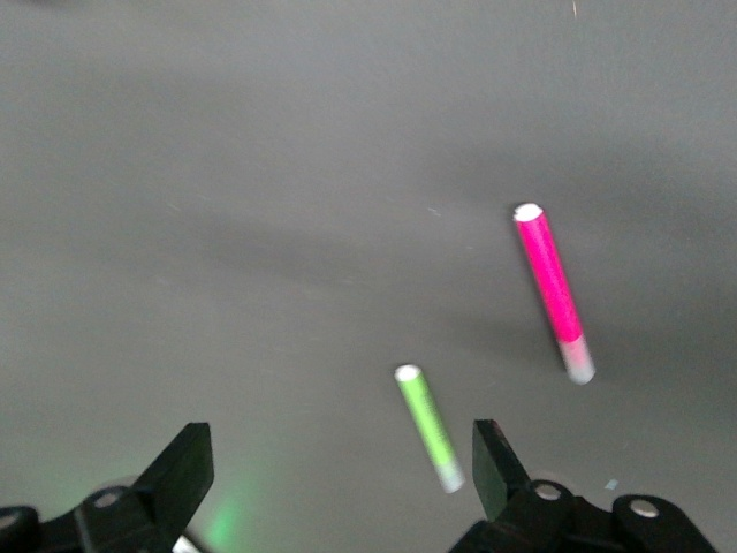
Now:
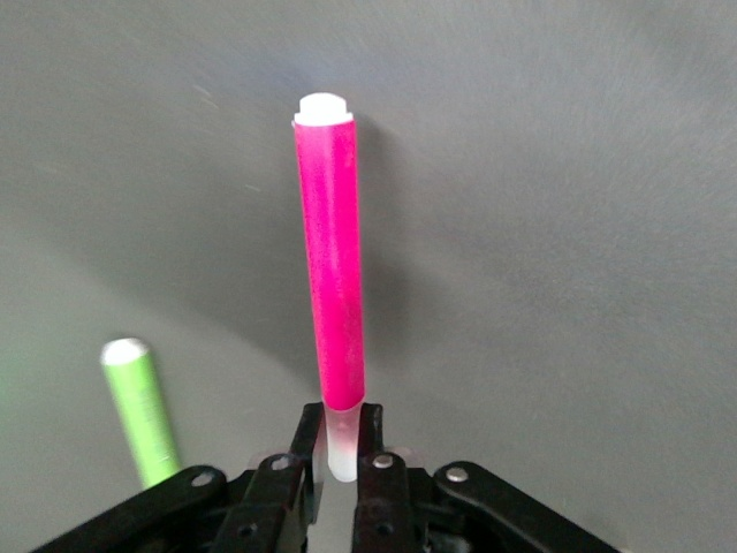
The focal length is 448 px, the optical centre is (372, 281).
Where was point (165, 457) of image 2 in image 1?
[440, 433]
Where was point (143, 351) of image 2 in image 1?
[418, 371]
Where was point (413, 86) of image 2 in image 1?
[548, 167]
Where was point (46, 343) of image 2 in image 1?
[349, 388]
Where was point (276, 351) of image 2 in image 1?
[503, 336]
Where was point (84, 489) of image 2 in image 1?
[380, 491]
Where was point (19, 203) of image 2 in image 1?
[330, 305]
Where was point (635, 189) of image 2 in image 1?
[684, 171]
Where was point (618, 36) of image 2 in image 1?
[644, 110]
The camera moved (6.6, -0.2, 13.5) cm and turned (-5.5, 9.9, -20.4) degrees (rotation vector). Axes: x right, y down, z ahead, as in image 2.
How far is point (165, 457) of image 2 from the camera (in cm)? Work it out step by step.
Same point in image 1: (440, 433)
Lens distortion: small
Corrected for the turn = (440, 433) rotated by (5.5, -9.9, 20.4) degrees = (315, 387)
Shift in x = 315 − 165 = 150 px
Pixels from centre = 315 − 372 = -57 px
Depth = (focal length × move right − pixels from centre × move ahead) / shift = (448 × 6.6 − (-57) × 13.5) / 150 = (2956.8 − (-769.5)) / 150 = 3726.3 / 150 = 24.8 cm
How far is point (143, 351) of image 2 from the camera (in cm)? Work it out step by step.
Same point in image 1: (418, 371)
Lens distortion: small
Corrected for the turn = (418, 371) rotated by (5.5, -9.9, 20.4) degrees = (316, 325)
Shift in x = 316 − 143 = 173 px
Pixels from centre = 316 − 372 = -56 px
Depth = (focal length × move right − pixels from centre × move ahead) / shift = (448 × 6.6 − (-56) × 13.5) / 173 = (2956.8 − (-756)) / 173 = 3712.8 / 173 = 21.5 cm
